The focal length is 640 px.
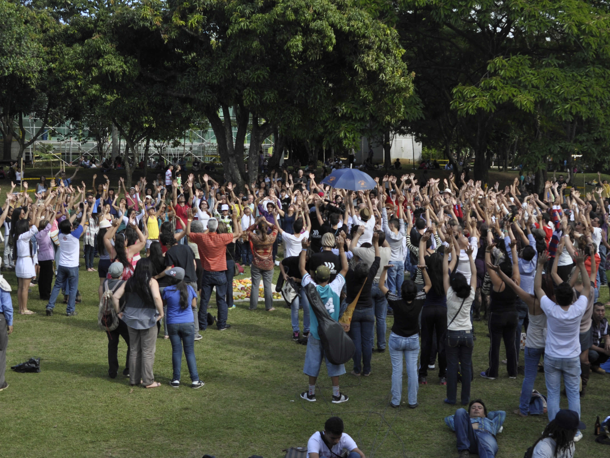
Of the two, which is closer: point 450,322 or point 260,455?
point 260,455

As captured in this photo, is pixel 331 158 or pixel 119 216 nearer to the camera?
pixel 119 216

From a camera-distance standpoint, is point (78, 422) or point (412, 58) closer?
point (78, 422)

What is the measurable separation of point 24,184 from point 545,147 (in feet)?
67.2

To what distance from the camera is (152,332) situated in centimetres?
754

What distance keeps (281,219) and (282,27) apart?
9.21 metres

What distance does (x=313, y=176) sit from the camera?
734 inches

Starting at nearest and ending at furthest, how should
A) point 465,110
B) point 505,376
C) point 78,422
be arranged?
point 78,422
point 505,376
point 465,110

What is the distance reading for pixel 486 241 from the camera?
1001 cm

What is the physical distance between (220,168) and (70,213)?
21967mm

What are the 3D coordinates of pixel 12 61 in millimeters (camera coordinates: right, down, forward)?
(-13326, -7619, 29066)

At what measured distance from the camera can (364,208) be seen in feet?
36.9

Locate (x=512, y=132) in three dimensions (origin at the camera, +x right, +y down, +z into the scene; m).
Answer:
(13.06, -6.05, 40.77)

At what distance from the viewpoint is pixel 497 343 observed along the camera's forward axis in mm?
7926

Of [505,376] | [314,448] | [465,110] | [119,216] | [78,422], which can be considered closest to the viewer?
[314,448]

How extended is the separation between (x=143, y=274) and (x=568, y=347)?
4558mm

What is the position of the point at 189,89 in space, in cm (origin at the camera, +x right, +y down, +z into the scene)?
(-434, -524, 2410)

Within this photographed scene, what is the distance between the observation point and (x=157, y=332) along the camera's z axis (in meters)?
7.69

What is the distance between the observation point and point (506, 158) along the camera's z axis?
48839 millimetres

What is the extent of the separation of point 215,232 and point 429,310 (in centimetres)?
360

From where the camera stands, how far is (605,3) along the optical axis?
26392mm

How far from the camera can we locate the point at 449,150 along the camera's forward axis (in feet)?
112

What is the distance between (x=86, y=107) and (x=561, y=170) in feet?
108
